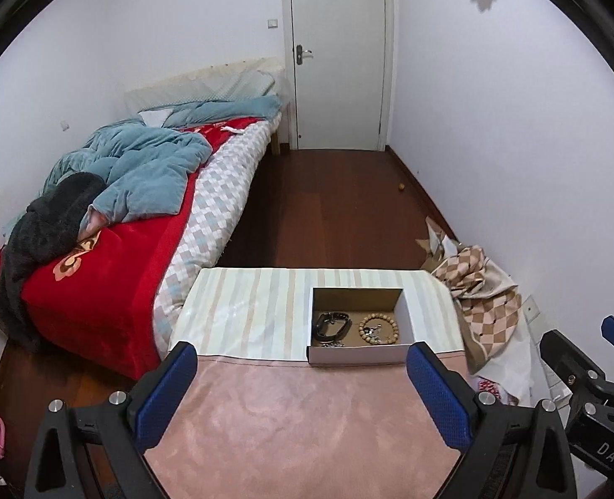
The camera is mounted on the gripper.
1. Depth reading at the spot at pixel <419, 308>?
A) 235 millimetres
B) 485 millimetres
B)
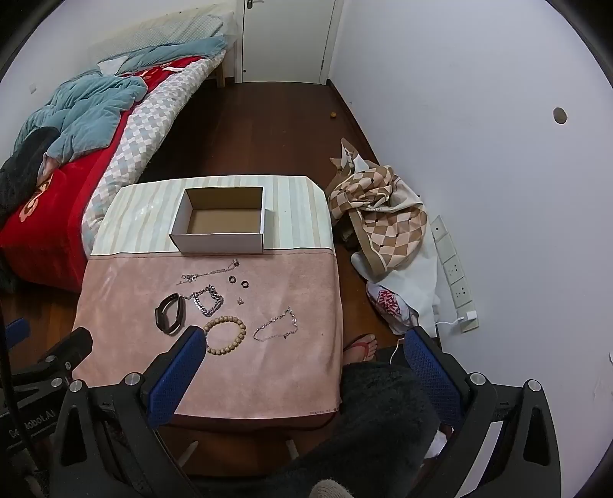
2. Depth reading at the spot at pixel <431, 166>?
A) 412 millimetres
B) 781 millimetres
B)
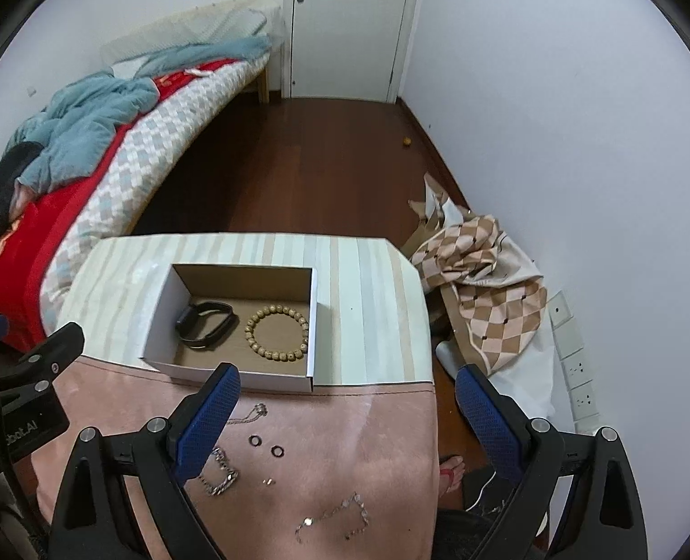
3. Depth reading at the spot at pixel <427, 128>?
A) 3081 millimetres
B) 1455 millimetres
B)
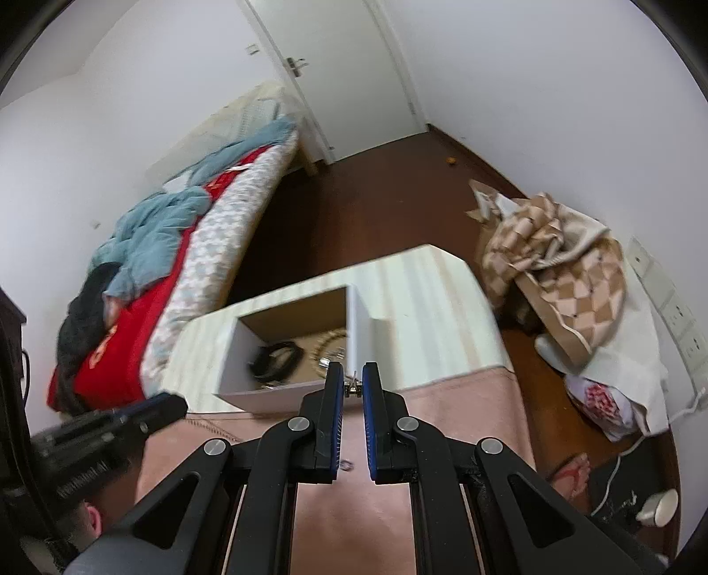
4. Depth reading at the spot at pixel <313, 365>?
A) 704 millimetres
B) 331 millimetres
B)
